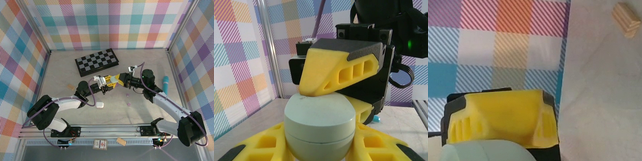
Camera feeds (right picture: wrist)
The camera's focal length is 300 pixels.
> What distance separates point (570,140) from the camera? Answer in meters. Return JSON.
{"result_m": 0.678}
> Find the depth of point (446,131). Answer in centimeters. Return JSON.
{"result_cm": 15.7}
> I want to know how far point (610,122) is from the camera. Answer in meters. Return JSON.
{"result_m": 0.531}
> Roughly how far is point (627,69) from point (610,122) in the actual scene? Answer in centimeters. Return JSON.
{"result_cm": 9.8}
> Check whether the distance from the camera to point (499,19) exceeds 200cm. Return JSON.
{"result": false}
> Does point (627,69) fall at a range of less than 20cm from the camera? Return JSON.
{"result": false}
